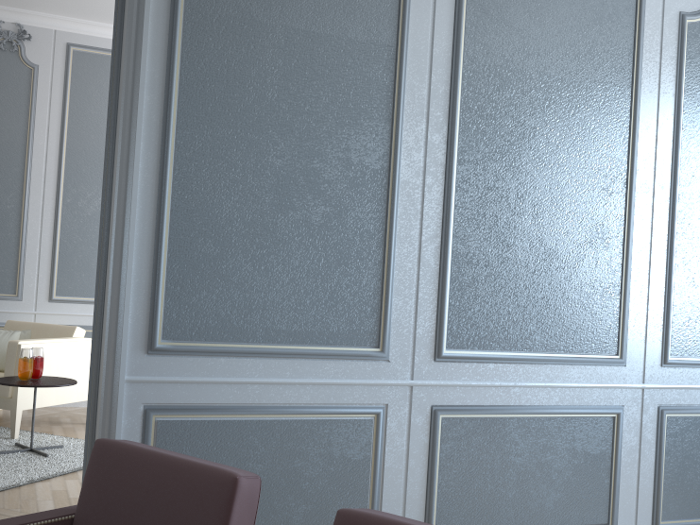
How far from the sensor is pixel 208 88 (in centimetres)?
267

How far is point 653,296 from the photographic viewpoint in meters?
3.34

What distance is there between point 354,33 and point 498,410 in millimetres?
1437

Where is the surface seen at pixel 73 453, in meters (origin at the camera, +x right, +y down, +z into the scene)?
(-1.46, 1.01, 4.44)

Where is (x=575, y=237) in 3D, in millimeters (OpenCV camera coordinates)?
(865, -96, 3200)

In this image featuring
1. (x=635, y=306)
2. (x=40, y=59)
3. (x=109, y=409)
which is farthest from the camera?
(x=40, y=59)

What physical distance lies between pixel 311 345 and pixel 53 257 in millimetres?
3706

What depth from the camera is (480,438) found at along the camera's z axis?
9.98 feet

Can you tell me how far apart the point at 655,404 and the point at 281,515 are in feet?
5.20

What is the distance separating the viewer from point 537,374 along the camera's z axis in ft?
10.3

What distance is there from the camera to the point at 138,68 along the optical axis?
8.51 feet

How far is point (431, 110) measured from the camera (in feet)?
9.74

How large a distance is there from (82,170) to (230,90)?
3.65 metres

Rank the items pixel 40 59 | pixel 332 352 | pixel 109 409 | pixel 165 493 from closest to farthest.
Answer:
pixel 165 493
pixel 109 409
pixel 332 352
pixel 40 59

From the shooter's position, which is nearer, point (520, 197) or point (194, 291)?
point (194, 291)

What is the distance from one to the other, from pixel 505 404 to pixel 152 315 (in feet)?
4.37

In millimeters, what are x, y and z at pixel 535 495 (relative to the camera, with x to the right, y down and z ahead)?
(694, 873, 3129)

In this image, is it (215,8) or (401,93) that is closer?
(215,8)

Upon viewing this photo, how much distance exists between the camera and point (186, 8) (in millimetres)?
2646

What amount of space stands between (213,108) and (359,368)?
39.1 inches

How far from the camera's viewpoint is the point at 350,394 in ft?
9.35

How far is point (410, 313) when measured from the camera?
2936mm

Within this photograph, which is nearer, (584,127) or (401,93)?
(401,93)
